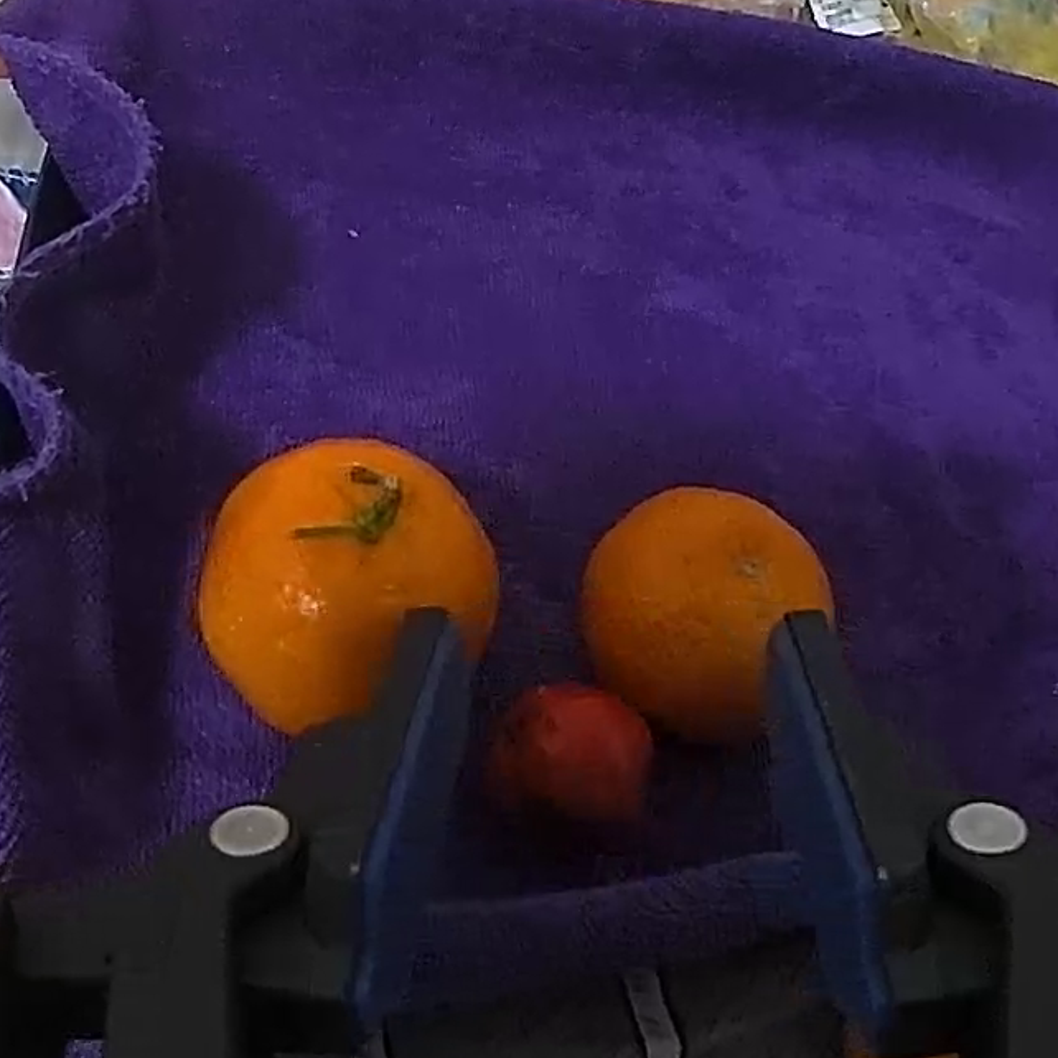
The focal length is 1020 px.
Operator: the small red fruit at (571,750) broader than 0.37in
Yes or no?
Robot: yes
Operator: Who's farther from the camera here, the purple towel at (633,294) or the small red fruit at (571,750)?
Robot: the purple towel
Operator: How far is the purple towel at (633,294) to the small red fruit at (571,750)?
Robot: approx. 11.4cm
